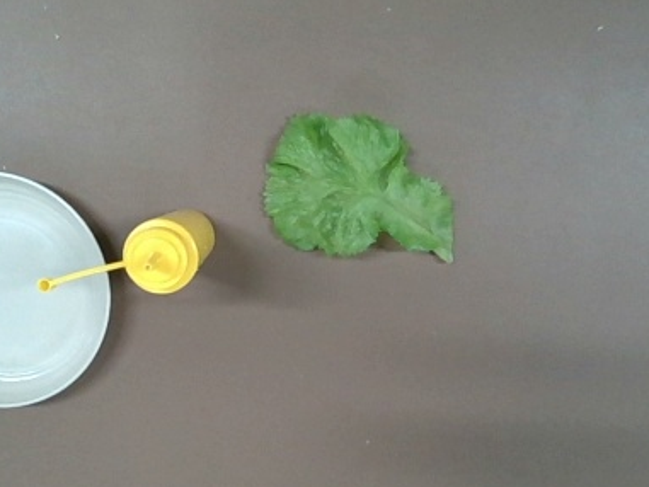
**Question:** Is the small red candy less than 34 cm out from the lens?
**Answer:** The camera can't see the small red candy from here.

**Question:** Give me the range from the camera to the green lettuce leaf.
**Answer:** The image puts the green lettuce leaf at a depth of 54 cm.

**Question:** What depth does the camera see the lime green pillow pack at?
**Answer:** I can't answer that: there isn't a lime green pillow pack in the photo.

